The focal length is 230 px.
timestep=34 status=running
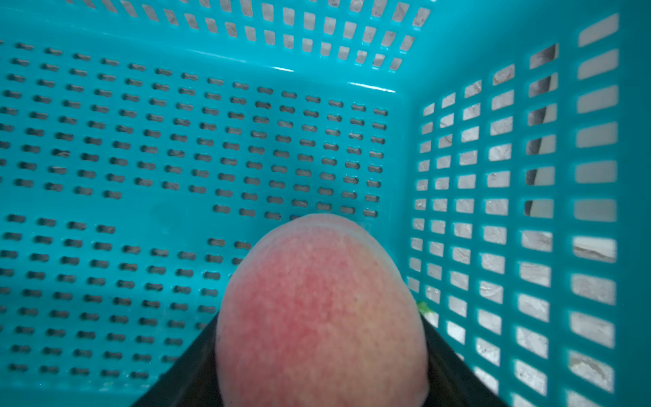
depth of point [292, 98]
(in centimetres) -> ~14.4 cm
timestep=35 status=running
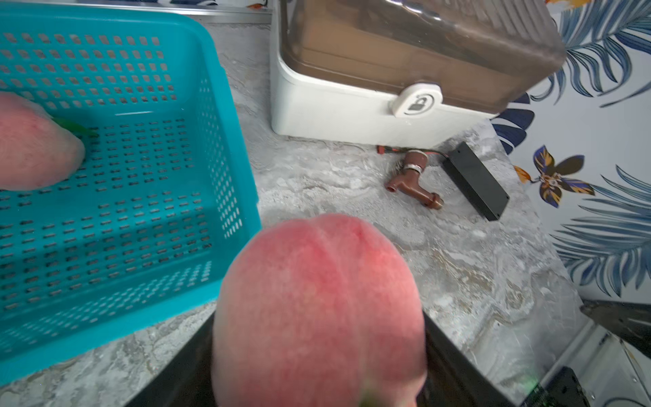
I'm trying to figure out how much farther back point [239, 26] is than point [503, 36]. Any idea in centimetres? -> ~14.4 cm
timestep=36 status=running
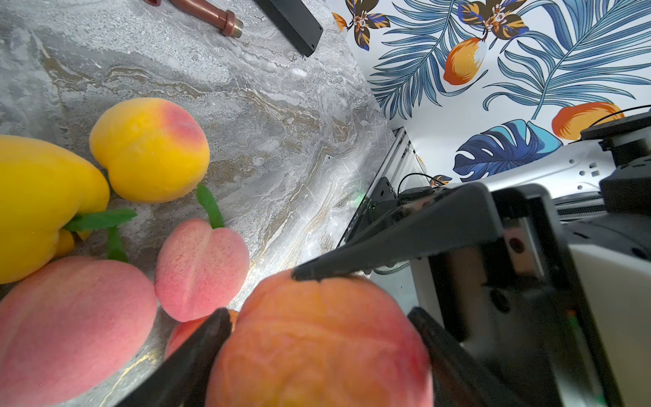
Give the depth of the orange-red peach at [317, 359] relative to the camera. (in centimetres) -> ~7.0 cm
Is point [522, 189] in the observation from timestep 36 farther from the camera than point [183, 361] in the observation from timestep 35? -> yes
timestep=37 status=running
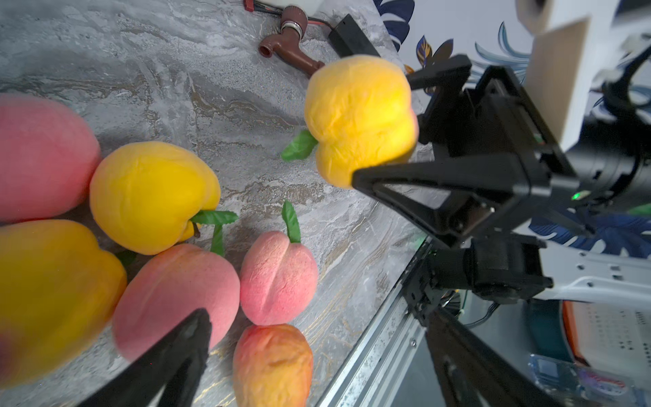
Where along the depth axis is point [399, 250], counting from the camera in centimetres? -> ~37.7 cm
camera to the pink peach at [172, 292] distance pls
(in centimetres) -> ~14.8 cm
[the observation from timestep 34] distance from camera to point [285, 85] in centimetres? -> ~14.3 cm
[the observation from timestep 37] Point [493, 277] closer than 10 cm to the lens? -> no
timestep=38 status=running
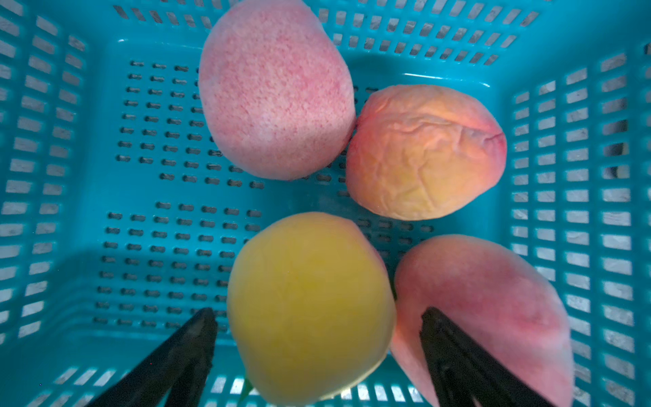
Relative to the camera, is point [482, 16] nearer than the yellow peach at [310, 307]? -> no
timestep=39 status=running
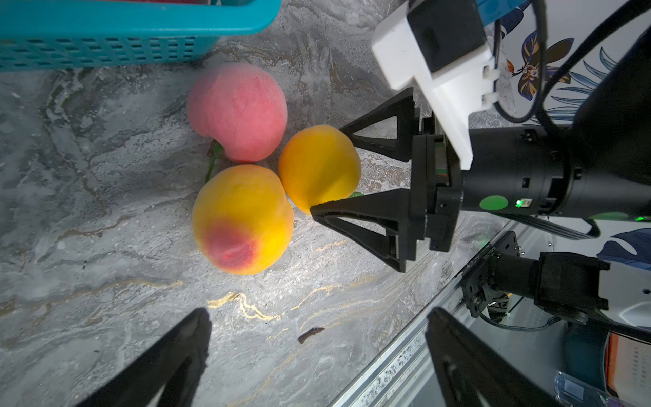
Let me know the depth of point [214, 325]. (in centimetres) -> ~20.9 cm
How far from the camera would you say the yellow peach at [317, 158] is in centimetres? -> ~18.8 cm
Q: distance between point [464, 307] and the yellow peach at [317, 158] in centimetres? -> ~38.6 cm
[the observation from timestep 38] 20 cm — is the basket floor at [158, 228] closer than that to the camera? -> yes
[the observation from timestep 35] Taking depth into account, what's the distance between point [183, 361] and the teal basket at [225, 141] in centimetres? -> ~18.2 cm
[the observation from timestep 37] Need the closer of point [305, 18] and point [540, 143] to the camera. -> point [540, 143]
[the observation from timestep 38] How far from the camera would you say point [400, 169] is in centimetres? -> ~9.7 cm
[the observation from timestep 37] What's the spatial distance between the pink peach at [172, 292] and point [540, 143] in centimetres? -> ~23.3 cm
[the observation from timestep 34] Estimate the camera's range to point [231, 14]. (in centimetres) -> ~11.8 cm
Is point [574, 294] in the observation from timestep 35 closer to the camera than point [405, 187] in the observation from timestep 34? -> no
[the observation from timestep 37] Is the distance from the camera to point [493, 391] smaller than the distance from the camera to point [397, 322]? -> yes
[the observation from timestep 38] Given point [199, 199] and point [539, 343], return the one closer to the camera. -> point [539, 343]
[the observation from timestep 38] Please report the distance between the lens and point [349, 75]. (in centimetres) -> ~9.9 cm
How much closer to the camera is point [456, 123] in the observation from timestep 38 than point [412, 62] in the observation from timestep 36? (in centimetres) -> 43.5 cm
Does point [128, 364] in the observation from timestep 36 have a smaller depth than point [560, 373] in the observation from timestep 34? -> no
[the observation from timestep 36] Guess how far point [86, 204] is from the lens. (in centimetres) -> ~14.8 cm
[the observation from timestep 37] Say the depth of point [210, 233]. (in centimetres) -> ~22.6 cm
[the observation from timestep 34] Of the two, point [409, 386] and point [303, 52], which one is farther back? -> point [303, 52]
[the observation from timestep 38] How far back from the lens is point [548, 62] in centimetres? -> ~13.8 cm
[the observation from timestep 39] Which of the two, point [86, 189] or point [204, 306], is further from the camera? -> point [204, 306]
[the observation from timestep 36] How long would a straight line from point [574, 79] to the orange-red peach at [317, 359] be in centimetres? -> ~63.2 cm
